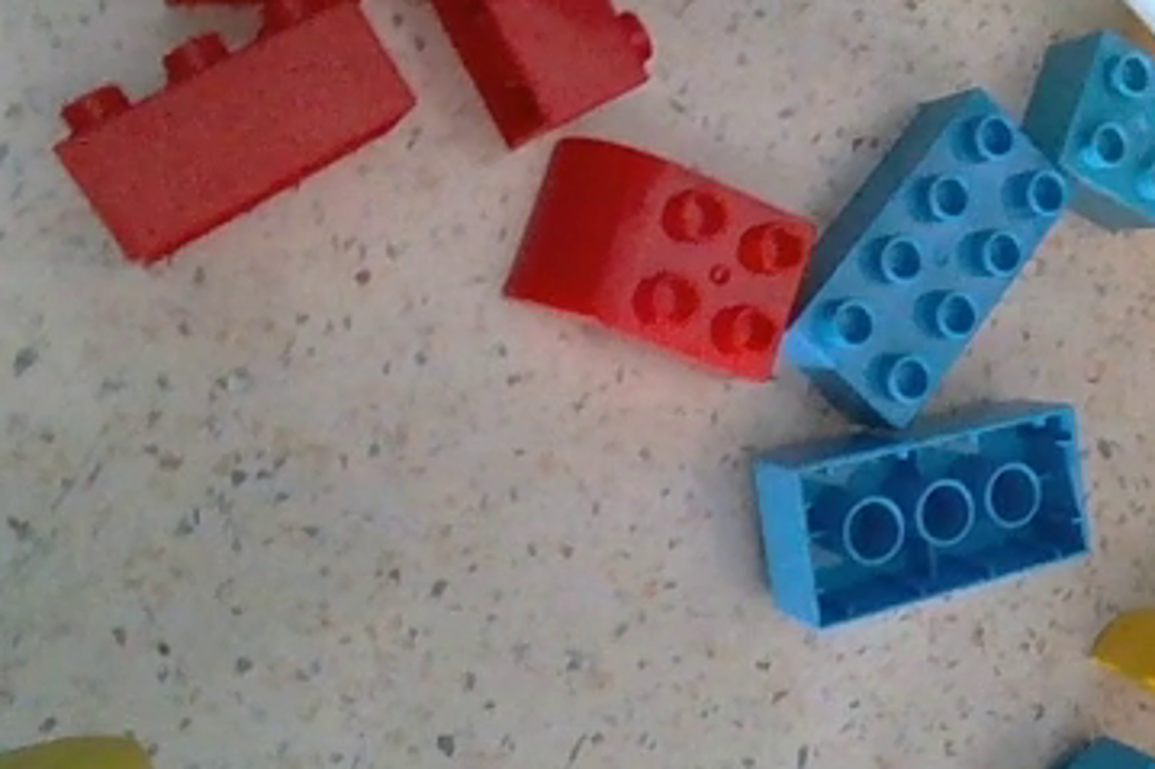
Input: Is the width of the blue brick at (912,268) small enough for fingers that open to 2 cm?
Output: no
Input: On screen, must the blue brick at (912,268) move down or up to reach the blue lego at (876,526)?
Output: down
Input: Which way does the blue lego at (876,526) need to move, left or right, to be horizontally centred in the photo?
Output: left
